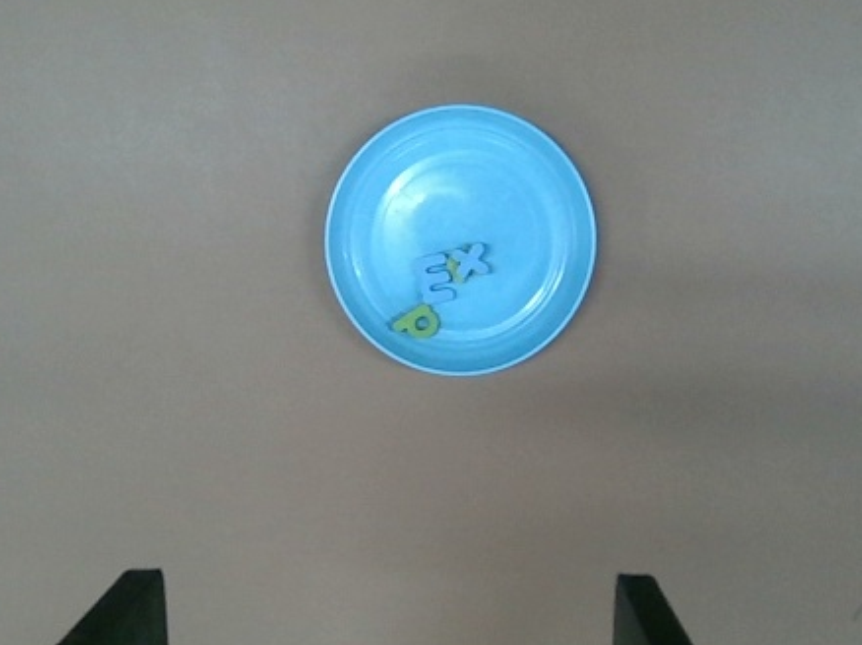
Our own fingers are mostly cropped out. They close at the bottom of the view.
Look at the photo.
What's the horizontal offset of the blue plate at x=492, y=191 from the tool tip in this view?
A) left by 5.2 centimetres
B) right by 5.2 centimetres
B
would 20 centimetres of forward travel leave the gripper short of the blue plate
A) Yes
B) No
A
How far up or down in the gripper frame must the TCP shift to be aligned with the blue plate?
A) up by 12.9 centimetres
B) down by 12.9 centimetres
A
